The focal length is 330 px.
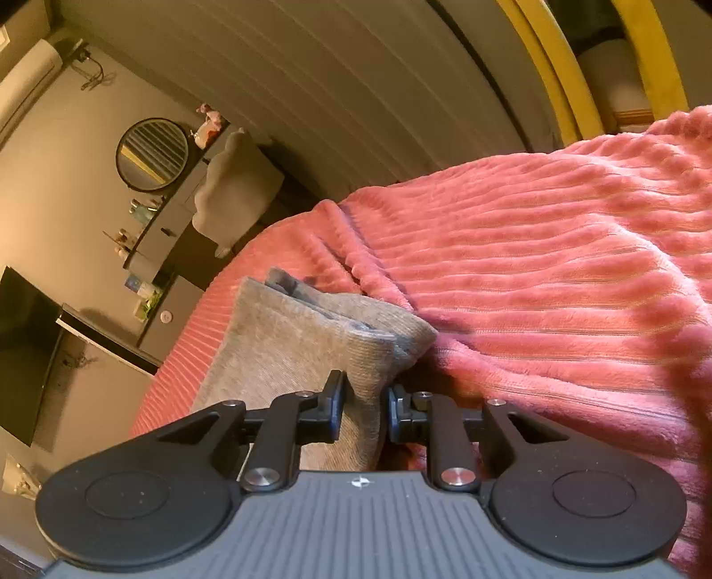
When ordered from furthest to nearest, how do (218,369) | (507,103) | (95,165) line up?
(95,165), (507,103), (218,369)

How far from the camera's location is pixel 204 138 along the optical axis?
1.537 metres

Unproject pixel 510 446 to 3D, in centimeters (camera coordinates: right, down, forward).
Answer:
(3.4, 3.4, 6.3)

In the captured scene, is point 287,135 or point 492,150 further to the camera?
point 287,135

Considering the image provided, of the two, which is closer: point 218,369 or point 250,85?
point 218,369

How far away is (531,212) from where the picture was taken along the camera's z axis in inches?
6.79

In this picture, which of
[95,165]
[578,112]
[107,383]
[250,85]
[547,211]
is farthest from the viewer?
[107,383]

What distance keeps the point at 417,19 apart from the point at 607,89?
488 mm

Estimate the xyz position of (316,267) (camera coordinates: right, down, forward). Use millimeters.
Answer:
(-43, -28, 315)

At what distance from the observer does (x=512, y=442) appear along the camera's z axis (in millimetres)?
64

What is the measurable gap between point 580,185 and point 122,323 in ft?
6.580

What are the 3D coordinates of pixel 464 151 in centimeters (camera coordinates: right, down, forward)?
(32.2, -44.8, 91.9)

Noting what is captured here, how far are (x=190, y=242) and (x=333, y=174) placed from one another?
75.3 centimetres

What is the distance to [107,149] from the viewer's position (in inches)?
51.55

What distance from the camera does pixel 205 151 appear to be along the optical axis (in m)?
1.403

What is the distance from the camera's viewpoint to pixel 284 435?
0.071 m

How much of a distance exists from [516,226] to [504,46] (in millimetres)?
667

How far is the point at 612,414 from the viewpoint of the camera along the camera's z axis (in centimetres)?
8.3

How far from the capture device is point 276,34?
0.770m

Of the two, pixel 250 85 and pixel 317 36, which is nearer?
pixel 317 36

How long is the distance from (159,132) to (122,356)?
4.123 ft

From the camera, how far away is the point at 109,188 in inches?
53.59

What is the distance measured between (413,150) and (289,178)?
72.5 centimetres
